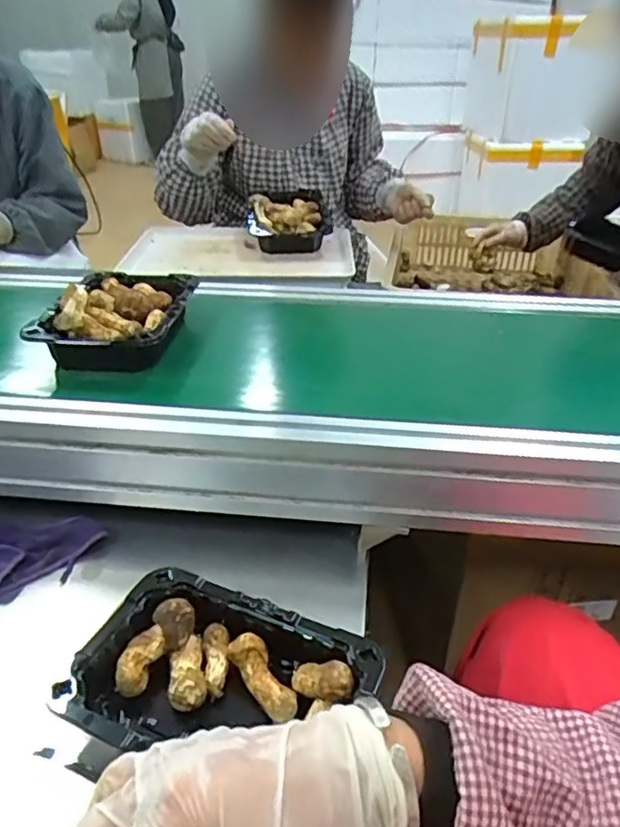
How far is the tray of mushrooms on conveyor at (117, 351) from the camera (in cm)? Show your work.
Endpoints: (23, 326), (178, 330)
True span ≈ 15.4 cm
Span in the image = √((178 - 23)² + (330 - 326)²) = 155 px
Focal length ≈ 610 px
Depth = focal length · true span / span in the image = 610 · 15.4 / 155 = 60.6 cm
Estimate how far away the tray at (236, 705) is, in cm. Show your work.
Endpoints: (51, 709), (373, 644)
True span ≈ 21.1 cm
Span in the image = √((373 - 51)² + (709 - 644)²) = 328 px
Depth = focal length · true span / span in the image = 610 · 21.1 / 328 = 39.2 cm
